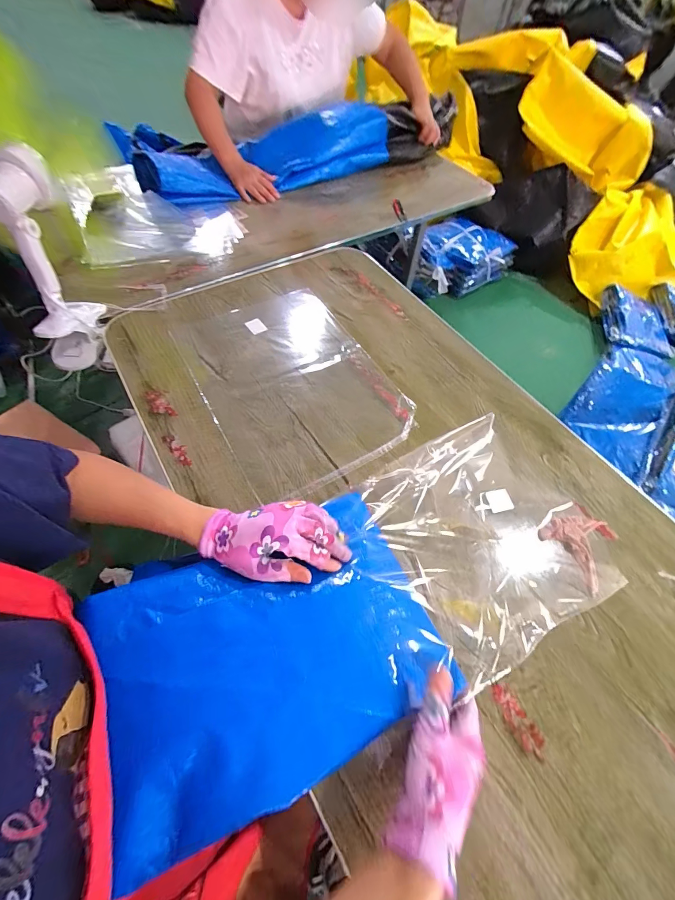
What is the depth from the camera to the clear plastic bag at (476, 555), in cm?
43.8
